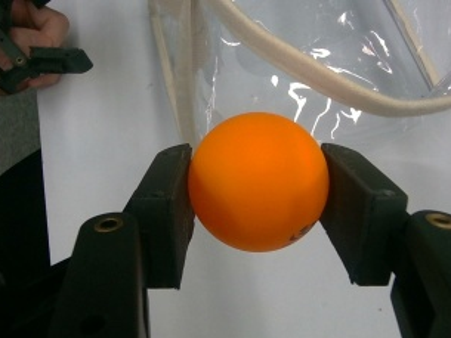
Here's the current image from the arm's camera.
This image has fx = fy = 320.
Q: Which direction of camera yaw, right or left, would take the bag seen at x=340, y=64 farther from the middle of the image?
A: left
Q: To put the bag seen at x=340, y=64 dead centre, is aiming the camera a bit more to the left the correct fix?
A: no
